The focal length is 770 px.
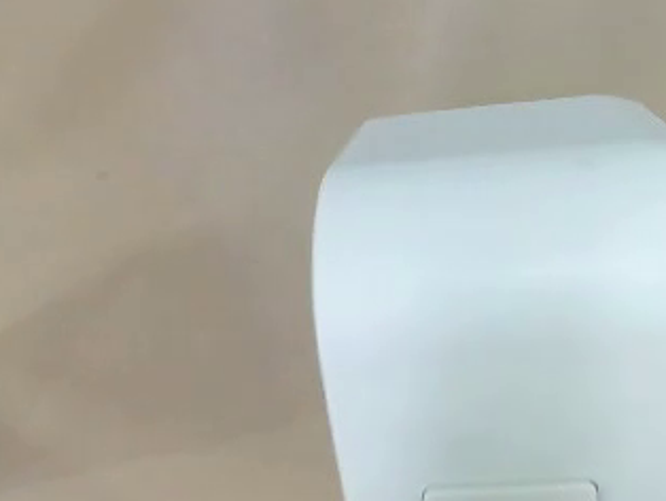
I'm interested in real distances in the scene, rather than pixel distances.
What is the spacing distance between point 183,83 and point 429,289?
0.255 m

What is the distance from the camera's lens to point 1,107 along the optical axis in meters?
0.332

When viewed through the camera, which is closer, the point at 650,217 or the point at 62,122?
the point at 650,217

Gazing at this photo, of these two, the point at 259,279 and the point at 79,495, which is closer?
the point at 259,279

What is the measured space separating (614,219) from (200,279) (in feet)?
0.865

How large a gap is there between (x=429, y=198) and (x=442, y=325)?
14mm

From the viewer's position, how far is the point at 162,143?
32.1cm

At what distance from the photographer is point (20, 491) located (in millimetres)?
364

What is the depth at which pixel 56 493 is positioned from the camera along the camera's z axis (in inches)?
14.15

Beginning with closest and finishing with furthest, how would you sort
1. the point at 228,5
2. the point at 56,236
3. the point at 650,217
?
1. the point at 650,217
2. the point at 228,5
3. the point at 56,236

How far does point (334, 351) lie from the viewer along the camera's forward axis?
0.088 m

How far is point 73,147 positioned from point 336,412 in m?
0.272

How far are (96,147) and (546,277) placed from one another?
28.1cm

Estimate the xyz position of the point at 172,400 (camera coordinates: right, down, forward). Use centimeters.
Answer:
(-7.3, 6.7, 33.8)

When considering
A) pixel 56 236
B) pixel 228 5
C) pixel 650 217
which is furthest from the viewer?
pixel 56 236

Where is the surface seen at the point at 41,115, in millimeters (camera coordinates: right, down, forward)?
(-133, -59, 329)

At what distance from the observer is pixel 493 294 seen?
82 mm

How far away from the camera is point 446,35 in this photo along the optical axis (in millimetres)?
293

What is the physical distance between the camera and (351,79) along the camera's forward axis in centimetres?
30.3

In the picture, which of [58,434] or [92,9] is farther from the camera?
[58,434]

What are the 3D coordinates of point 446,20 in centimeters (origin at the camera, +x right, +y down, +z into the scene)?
(4.3, -9.1, 29.2)

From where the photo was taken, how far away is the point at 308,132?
309 millimetres
